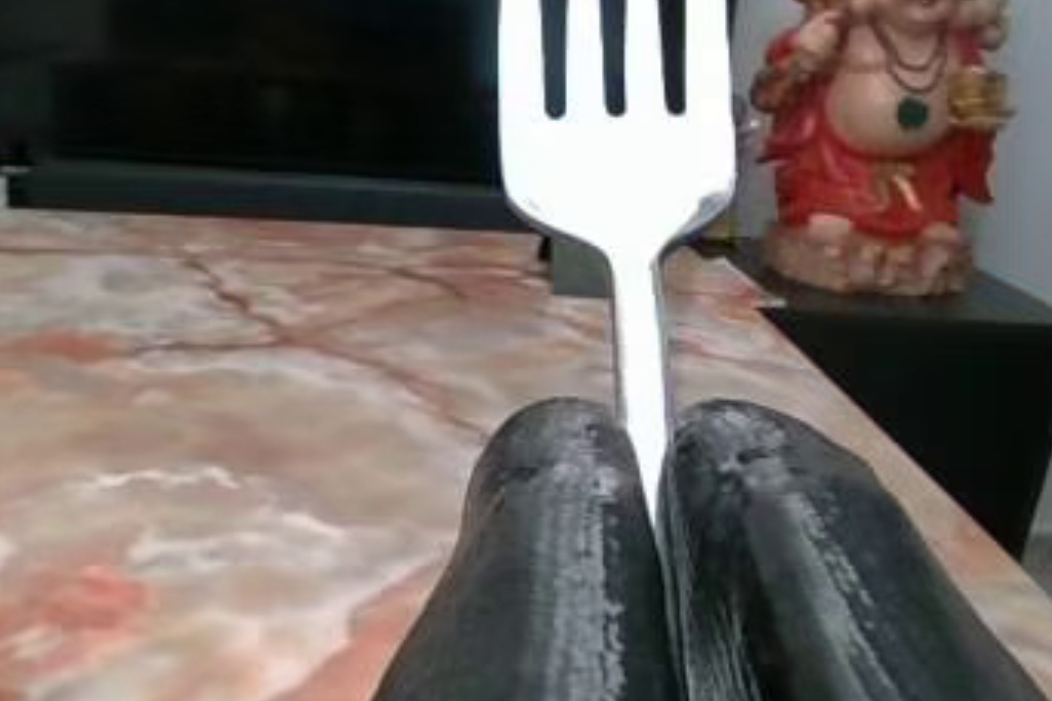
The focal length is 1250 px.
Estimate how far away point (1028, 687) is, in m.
0.066
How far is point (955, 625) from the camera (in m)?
0.068
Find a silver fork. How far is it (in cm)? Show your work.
Position in the image: (629, 179)
Endpoints: (502, 153), (733, 153)
Apparent span = 733 − 502 = 231 px
True span ≈ 2.2 cm
Distance = focal length × true span / apparent span = 1250 × 2.2 / 231 = 11.9 cm
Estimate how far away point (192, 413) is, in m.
0.578
